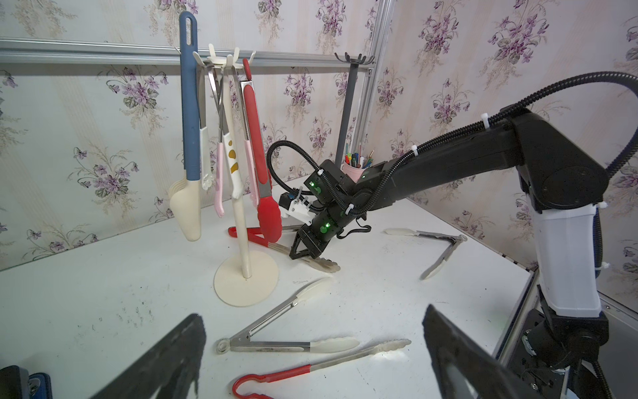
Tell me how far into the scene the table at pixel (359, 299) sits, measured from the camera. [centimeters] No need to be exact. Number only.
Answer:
49
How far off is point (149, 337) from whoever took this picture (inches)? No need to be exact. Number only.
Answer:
15
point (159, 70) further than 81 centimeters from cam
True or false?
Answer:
False
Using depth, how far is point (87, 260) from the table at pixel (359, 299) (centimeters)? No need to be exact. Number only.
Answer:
60
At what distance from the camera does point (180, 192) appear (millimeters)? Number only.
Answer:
317
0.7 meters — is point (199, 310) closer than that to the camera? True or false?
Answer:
True
